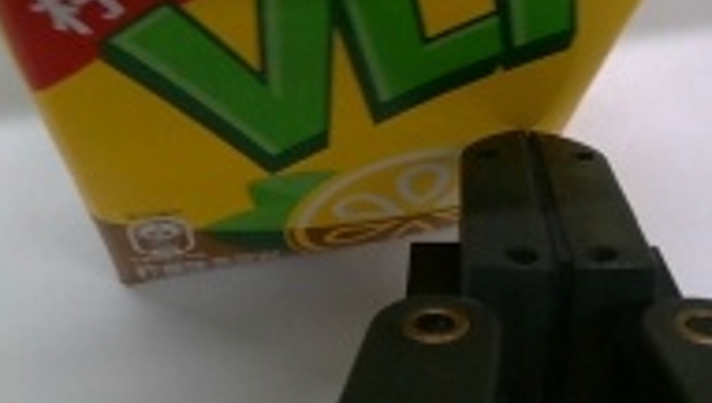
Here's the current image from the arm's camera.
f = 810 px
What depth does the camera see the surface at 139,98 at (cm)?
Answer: 9.0
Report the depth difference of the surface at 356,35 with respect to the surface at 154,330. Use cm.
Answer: -4.2
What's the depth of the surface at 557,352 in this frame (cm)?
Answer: 7.6
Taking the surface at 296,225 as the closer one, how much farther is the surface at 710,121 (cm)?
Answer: 2.7
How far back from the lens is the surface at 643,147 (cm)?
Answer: 14.7
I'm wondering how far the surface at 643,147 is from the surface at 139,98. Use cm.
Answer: 9.5
